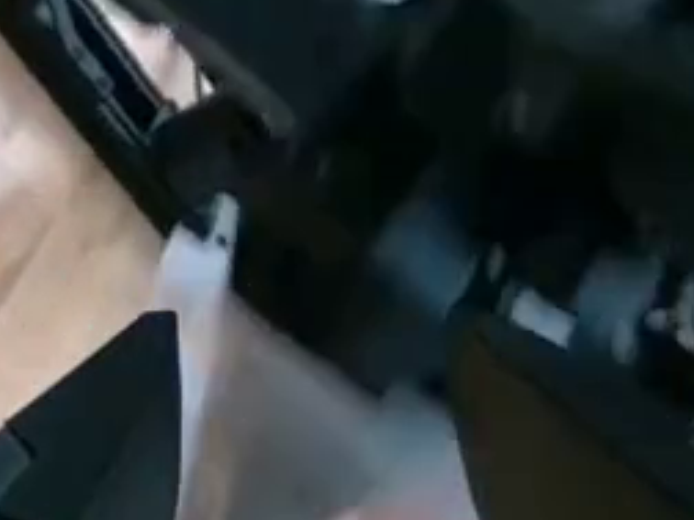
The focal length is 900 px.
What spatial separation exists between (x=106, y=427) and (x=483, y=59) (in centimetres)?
10.5

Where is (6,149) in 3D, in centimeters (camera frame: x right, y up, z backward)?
(-16.7, 5.4, -41.9)

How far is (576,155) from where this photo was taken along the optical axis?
15.4 centimetres

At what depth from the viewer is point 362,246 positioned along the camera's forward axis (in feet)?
0.495

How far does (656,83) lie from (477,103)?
28 millimetres

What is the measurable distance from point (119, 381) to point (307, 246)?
0.083 meters

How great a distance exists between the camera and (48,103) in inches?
18.34

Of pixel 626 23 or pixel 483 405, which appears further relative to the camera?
pixel 626 23

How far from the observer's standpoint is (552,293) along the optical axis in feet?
0.556

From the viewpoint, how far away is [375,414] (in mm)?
167

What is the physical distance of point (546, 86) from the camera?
0.152m

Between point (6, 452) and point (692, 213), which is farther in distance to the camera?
point (692, 213)

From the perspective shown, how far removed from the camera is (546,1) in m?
0.156

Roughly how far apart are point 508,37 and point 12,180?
32.1cm

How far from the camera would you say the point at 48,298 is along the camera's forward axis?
407 mm

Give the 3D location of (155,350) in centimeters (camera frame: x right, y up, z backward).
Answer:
(-2.0, -0.9, -9.0)

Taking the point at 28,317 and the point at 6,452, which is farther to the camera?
the point at 28,317

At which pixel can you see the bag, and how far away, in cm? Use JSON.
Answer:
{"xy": [240, 458], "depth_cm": 16.9}
